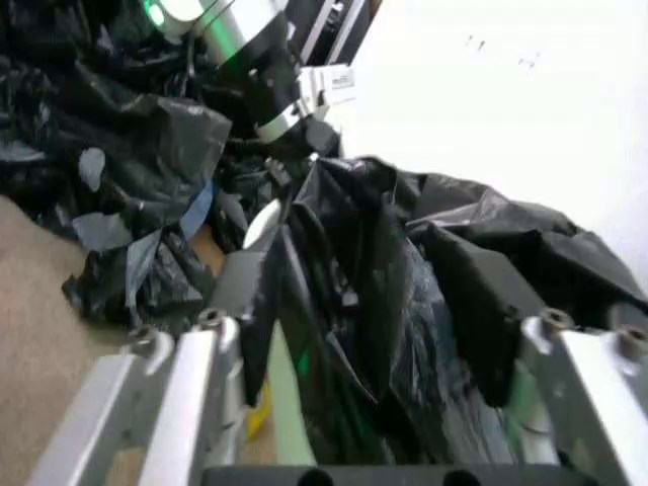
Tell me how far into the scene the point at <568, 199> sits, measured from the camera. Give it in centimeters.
43.6 cm
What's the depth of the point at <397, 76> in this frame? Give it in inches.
28.9 in
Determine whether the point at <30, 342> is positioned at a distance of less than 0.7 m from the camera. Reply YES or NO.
YES
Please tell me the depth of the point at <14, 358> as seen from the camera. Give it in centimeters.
47.5 cm
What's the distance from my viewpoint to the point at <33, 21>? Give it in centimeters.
62.3 cm
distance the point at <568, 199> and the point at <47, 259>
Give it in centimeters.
85.0 cm
